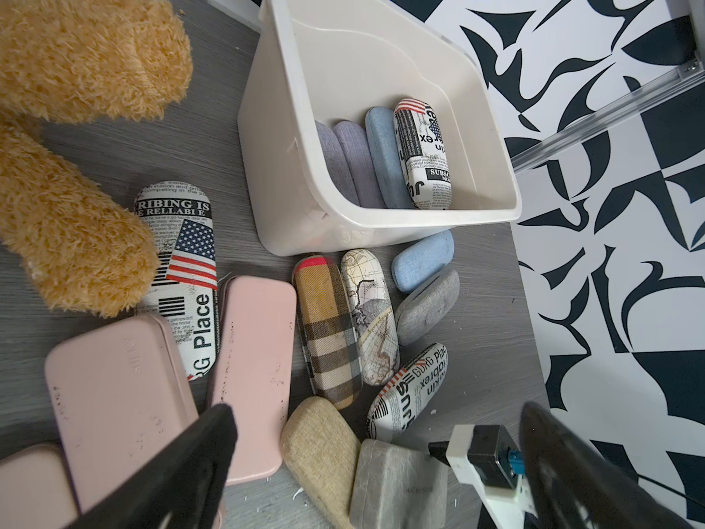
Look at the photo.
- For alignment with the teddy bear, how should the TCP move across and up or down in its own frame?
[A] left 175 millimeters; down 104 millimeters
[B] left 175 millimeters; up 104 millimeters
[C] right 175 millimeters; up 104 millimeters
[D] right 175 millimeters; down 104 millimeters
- [B] left 175 millimeters; up 104 millimeters
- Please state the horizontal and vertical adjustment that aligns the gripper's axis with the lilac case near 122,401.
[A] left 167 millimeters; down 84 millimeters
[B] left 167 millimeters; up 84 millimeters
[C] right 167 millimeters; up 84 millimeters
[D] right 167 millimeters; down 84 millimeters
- [A] left 167 millimeters; down 84 millimeters
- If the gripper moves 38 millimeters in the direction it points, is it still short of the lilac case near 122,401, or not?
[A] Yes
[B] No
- [A] Yes
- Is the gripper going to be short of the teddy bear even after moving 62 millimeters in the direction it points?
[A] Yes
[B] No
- [A] Yes
